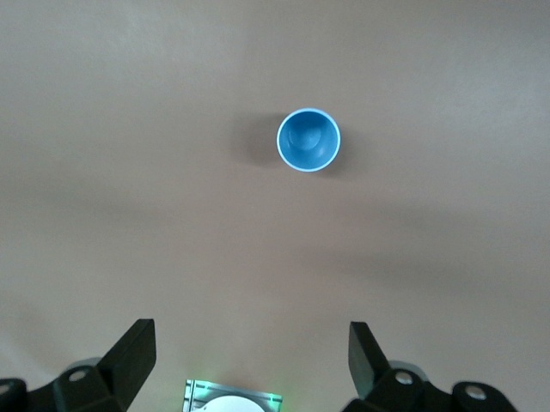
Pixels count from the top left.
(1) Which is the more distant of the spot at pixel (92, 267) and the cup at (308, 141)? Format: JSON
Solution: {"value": "spot at pixel (92, 267)"}
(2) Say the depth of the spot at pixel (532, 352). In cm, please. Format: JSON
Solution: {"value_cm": 61}
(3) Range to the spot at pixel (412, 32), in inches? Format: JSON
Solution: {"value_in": 18}
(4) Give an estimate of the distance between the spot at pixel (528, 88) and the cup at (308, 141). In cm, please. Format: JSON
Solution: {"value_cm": 33}
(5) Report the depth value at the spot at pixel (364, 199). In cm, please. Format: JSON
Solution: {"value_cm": 54}
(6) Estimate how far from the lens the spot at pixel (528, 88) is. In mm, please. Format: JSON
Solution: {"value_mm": 482}
